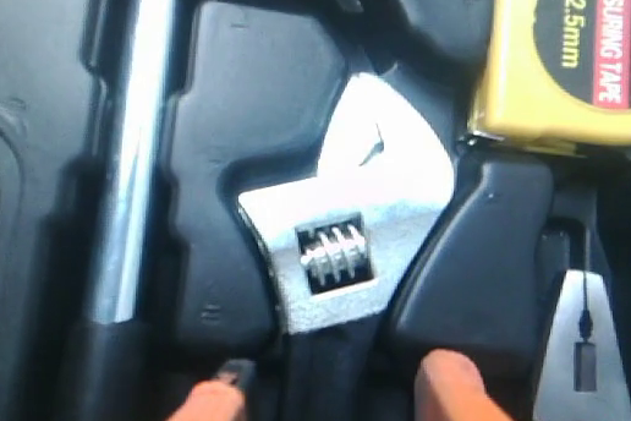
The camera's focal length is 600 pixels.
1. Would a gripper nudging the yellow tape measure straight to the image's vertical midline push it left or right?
left
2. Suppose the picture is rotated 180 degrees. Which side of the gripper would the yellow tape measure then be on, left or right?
left
